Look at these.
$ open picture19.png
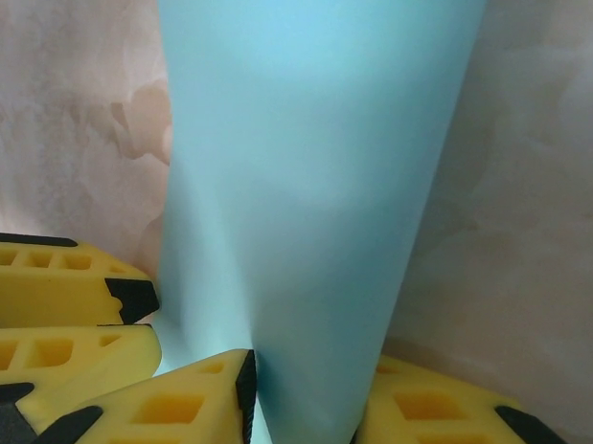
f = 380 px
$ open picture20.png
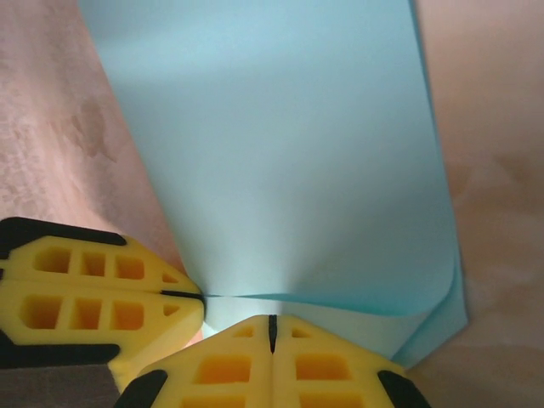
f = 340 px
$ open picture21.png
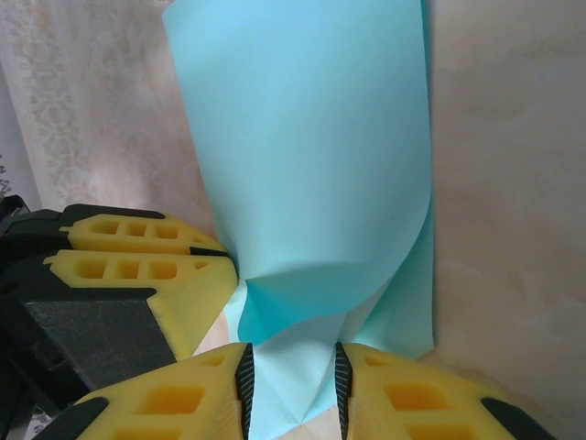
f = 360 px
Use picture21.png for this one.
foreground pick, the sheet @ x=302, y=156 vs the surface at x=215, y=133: the sheet @ x=302, y=156
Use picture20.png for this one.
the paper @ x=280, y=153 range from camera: 8 cm
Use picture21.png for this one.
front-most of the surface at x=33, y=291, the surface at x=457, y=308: the surface at x=457, y=308
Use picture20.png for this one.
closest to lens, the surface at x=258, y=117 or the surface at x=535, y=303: the surface at x=535, y=303
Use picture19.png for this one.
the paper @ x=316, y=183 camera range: 8 cm
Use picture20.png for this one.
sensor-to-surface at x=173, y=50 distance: 10 cm
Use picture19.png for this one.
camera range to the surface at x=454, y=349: 8 cm
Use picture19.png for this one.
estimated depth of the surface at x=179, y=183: 13 cm
